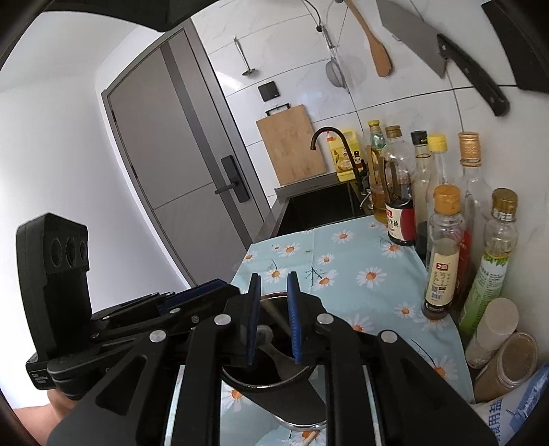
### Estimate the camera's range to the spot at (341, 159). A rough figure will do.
The spot at (341, 159) sits about 0.93 m away.

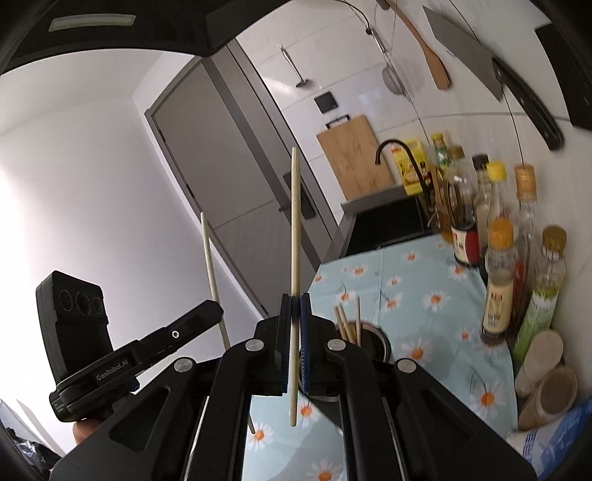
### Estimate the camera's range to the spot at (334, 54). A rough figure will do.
The spot at (334, 54) sits about 0.76 m away.

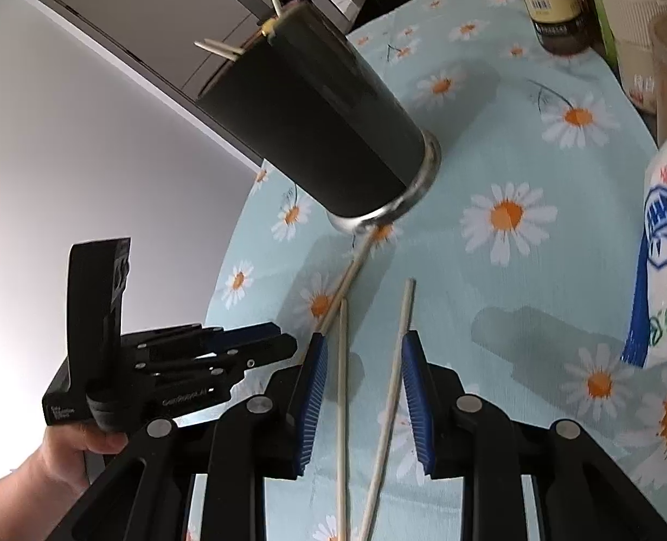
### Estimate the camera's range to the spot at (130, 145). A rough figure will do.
The spot at (130, 145) sits about 1.29 m away.

